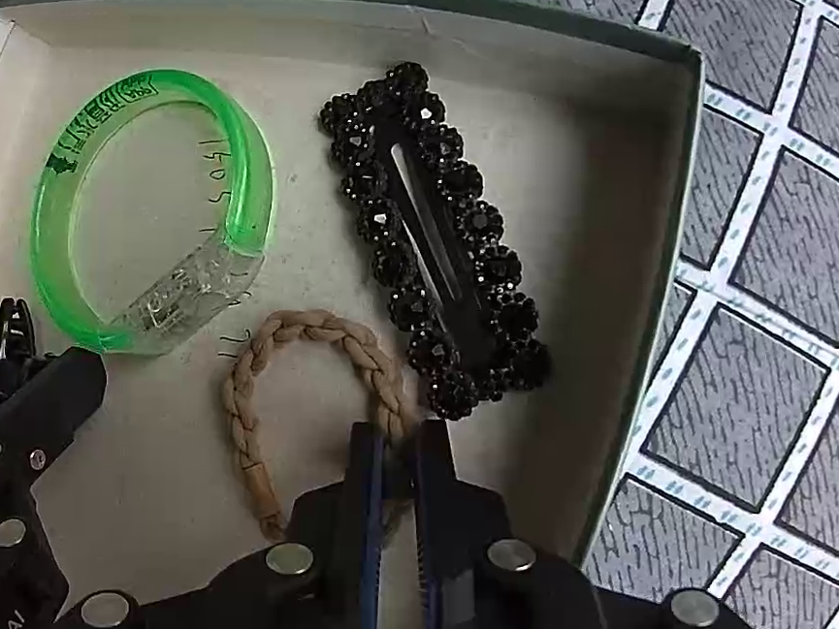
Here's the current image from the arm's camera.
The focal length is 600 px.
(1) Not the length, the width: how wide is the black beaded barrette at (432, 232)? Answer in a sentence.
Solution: The true width of the black beaded barrette at (432, 232) is 30 mm.
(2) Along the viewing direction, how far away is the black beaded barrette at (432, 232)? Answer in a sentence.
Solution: The camera sees the black beaded barrette at (432, 232) at a depth of 128 mm.
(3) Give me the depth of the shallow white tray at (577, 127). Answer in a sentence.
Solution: Relative to the camera, the shallow white tray at (577, 127) sits at a depth of 128 mm.
